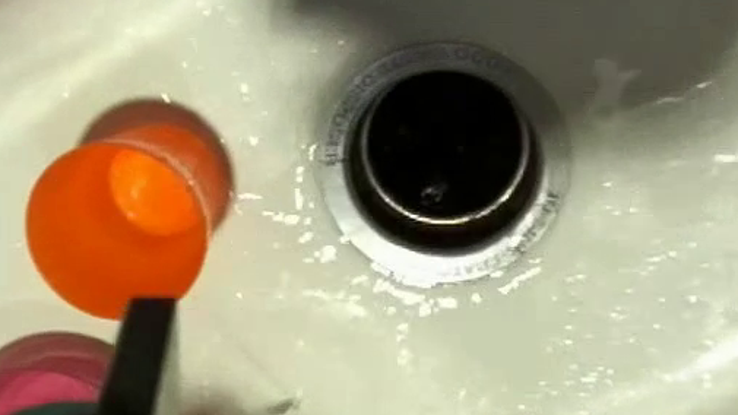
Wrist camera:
Teleop here, how wide is the orange cup at 129,200 so I can set the jaws in inches? Format: JSON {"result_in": 2.8}
Teleop here, how wide is the round metal drain at 440,160 so I can set the jaws in inches? Format: JSON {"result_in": 4.5}
Estimate the distance from the camera to the orange cup at 129,200. Answer in inches. Format: JSON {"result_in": 17.5}
